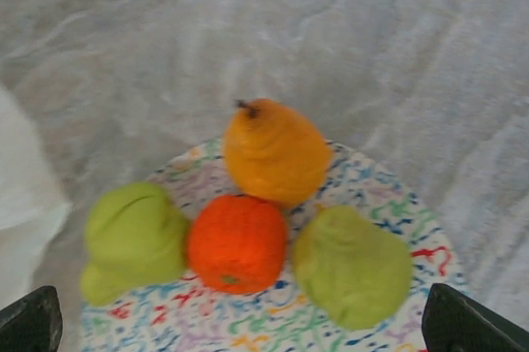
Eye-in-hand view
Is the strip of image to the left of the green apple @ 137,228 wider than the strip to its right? no
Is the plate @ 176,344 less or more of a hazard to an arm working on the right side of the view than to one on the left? less
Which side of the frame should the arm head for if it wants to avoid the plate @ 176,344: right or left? right
